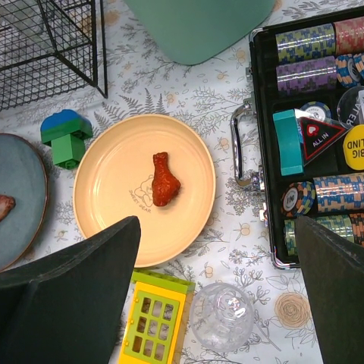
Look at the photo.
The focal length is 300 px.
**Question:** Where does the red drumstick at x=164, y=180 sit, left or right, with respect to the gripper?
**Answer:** Hmm, left.

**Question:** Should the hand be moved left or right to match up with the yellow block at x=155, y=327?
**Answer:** Hmm, left.

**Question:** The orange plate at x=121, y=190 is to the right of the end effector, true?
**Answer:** no

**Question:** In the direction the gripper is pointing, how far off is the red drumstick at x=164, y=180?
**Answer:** 16.2 centimeters along the approach axis.

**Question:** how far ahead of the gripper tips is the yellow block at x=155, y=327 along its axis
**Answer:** Looks like 1.1 centimeters.

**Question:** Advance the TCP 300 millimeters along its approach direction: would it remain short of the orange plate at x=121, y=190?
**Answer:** no

